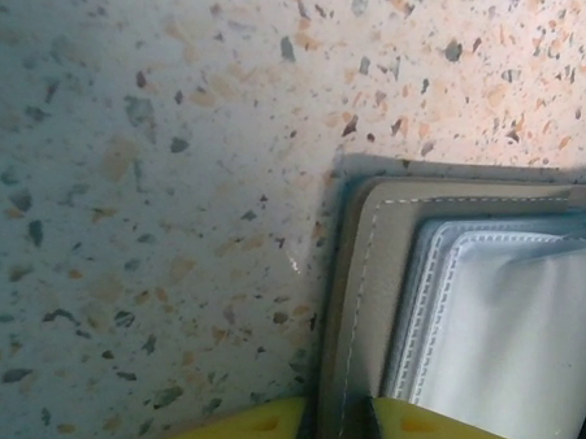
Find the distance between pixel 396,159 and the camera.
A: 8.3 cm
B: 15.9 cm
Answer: A
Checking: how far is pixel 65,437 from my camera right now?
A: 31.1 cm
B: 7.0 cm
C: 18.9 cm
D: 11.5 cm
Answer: B
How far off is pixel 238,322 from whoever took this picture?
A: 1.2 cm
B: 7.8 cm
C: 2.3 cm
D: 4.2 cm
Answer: B
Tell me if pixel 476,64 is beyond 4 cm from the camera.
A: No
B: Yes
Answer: B
